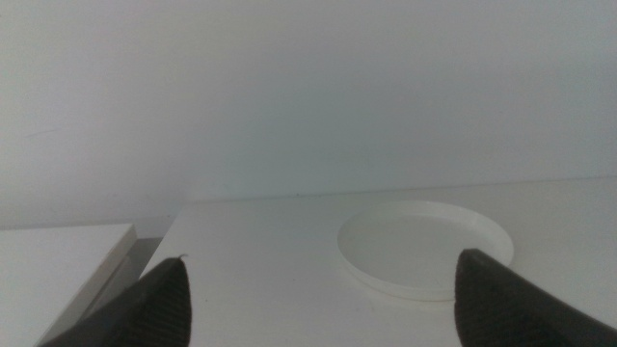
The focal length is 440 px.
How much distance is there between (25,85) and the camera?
59.2 cm

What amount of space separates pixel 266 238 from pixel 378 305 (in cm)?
18.3

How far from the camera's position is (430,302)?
403 millimetres

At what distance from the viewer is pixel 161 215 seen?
67.0 cm

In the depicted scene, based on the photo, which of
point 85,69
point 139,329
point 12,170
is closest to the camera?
point 139,329

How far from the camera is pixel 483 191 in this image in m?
0.619

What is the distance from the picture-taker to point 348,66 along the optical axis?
58.6 cm

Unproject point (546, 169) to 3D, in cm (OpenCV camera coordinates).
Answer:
(34.0, -1.0, 64.1)

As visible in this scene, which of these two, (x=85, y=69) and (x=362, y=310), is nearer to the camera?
(x=362, y=310)

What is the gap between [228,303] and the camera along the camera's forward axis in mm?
425

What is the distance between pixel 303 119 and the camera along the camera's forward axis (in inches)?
24.16

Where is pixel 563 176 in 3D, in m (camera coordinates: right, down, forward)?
(0.368, 0.002, 0.645)

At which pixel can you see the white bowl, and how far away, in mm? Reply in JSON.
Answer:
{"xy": [425, 248], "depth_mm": 487}

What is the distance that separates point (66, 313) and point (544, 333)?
1.499 ft

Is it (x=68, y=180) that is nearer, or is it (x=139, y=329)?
(x=139, y=329)

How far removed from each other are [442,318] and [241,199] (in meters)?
0.365

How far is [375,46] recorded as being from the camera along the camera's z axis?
57.7cm

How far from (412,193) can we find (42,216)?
55.9cm
